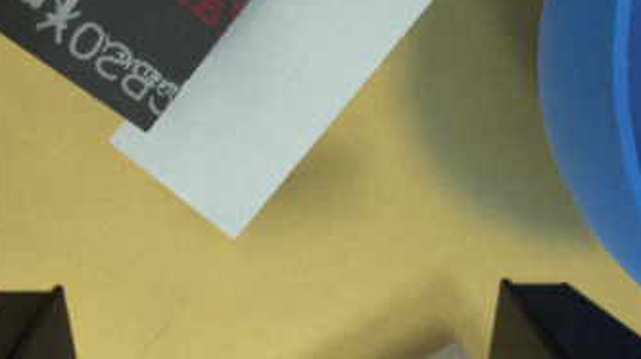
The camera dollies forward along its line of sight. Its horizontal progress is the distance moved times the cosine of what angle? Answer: 81 deg.
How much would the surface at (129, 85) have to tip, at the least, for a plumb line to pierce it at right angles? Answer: 24 deg.
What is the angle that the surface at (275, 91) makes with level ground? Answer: 0 deg.
